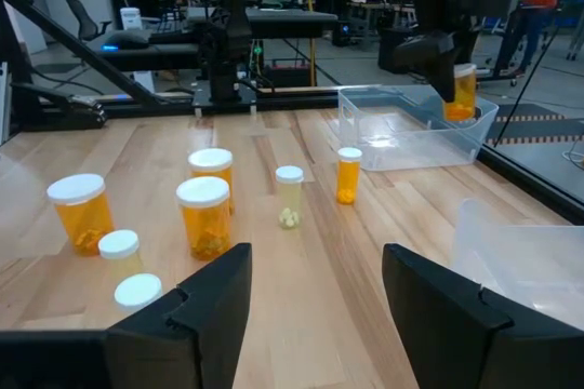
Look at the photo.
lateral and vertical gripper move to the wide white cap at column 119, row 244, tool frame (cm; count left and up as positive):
[13.3, -6.5]
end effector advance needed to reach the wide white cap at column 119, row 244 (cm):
12.6
